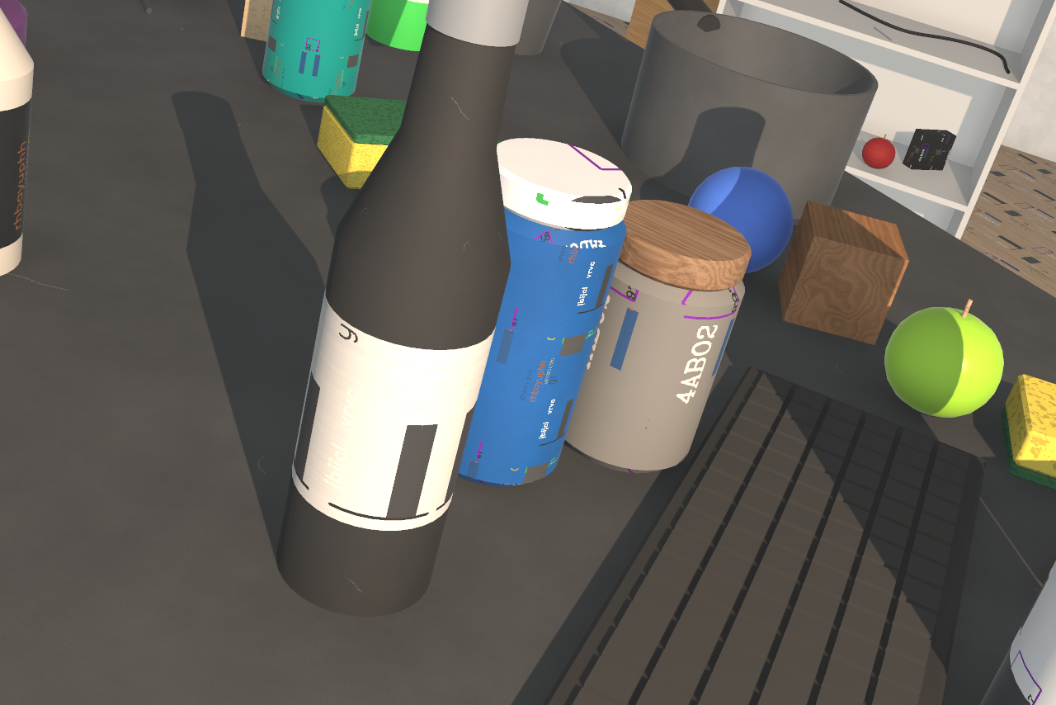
depth separation the jar near 659,338 to the block near 841,272 (centimeters): 21.2
depth separation the point at 516,338 to the pot near 742,112 (centimeters): 37.6
depth separation the bottle near 405,329 to the point at 817,316 (centimeters): 37.2
depth separation the point at 82,42 to the point at 549,7 (centimeters): 20.7
